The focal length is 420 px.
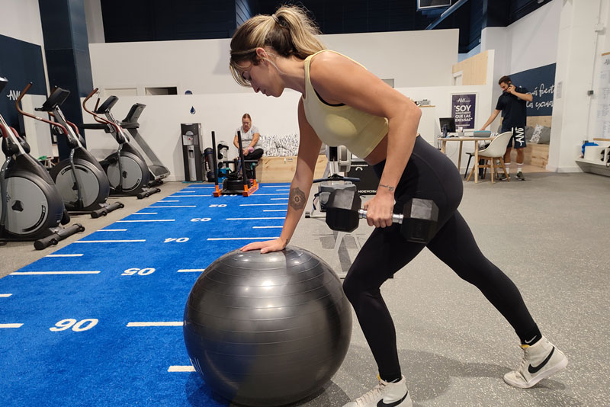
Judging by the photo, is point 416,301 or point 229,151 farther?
point 229,151

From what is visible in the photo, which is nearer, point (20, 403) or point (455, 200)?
point (455, 200)

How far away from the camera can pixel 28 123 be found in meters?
8.07

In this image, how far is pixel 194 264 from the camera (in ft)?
10.6

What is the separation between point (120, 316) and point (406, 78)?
392 inches

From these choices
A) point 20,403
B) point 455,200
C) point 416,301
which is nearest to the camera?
point 455,200

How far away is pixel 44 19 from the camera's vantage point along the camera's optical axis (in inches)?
254

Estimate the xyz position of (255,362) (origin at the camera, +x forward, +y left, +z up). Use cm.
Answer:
(132, 16, -50)

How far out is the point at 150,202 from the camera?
6133 millimetres

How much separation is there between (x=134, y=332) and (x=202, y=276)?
92 centimetres

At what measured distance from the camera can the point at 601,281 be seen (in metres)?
2.69

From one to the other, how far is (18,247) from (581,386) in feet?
14.7

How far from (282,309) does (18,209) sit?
149 inches

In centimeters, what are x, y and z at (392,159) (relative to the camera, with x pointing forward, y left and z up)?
(116, -24, 12)

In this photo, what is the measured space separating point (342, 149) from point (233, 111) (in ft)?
15.2

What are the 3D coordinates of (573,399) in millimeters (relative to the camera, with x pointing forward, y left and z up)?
(1549, -994, -728)

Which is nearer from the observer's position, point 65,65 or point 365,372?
point 365,372

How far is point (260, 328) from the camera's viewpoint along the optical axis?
1312 millimetres

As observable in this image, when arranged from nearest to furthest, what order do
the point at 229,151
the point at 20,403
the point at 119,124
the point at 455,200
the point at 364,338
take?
the point at 455,200, the point at 20,403, the point at 364,338, the point at 119,124, the point at 229,151

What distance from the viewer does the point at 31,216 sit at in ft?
13.2

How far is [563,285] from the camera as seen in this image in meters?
2.64

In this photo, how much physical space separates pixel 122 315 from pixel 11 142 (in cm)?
255

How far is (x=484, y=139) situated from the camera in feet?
22.9
